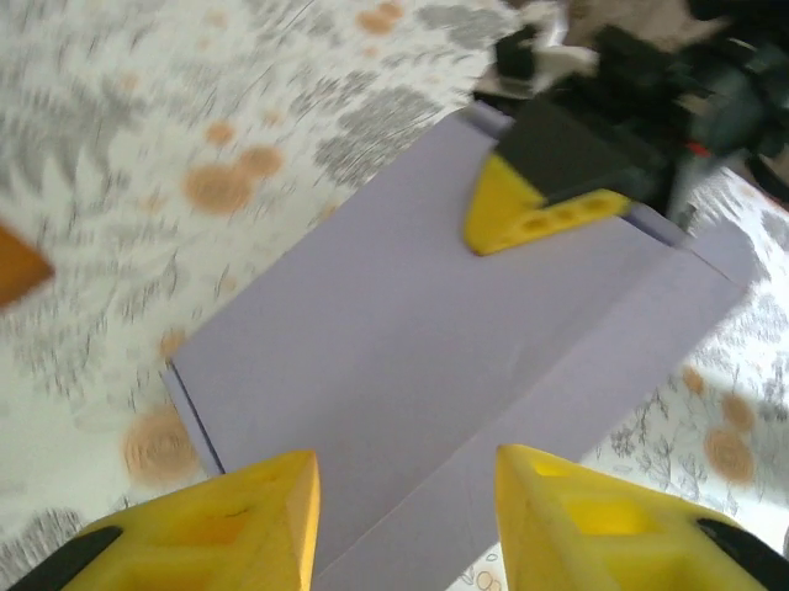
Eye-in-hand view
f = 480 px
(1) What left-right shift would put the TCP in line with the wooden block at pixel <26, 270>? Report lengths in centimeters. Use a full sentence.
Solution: To line the gripper up with the wooden block at pixel <26, 270>, it needs to move 19.6 cm to the left.
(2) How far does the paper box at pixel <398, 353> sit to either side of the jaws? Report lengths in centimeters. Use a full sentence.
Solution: Measured sideways from the fingers, the position of the paper box at pixel <398, 353> is 0.2 cm to the left.
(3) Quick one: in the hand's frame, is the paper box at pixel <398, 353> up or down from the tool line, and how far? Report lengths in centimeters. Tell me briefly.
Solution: Move 3.1 cm down.
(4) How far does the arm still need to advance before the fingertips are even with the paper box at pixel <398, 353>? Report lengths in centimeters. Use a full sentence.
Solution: The approach depth from the fingertips to the paper box at pixel <398, 353> is about 9.1 cm.
